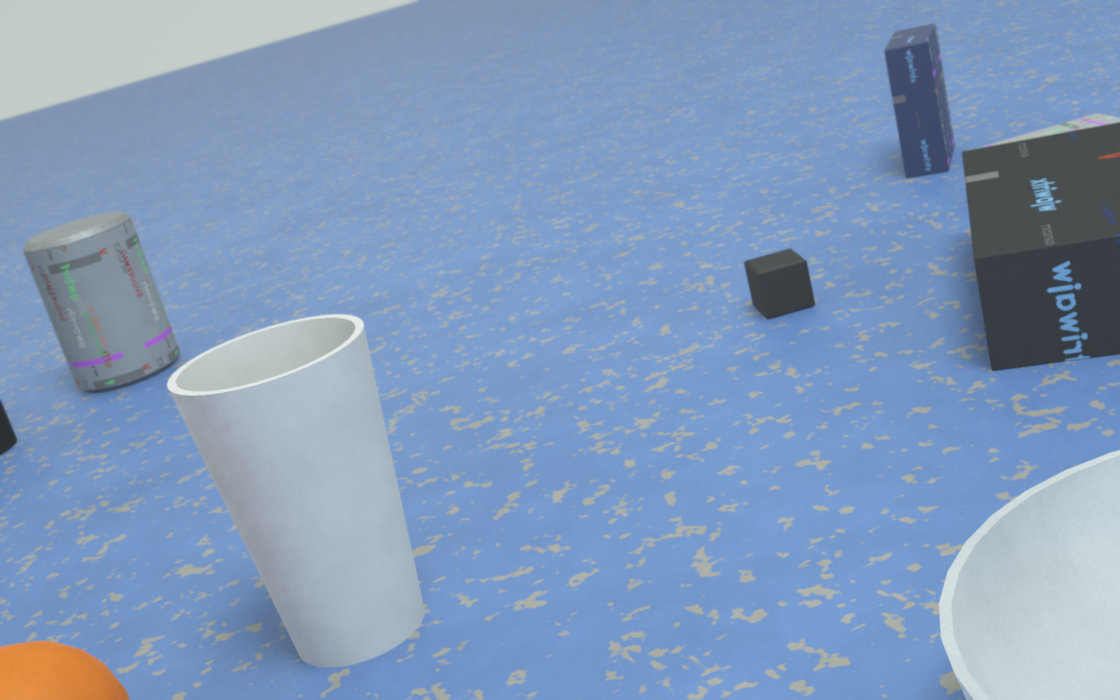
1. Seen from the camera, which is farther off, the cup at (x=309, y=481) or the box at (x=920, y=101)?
box
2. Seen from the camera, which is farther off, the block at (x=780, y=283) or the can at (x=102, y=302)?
can
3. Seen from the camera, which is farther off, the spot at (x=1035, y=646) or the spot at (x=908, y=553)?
spot at (x=908, y=553)
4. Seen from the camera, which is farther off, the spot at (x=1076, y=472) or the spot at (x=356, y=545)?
spot at (x=356, y=545)
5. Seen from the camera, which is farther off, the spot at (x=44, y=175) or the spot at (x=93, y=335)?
spot at (x=44, y=175)
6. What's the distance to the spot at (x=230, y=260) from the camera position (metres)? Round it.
1.24
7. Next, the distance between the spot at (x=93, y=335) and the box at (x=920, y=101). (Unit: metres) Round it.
0.58
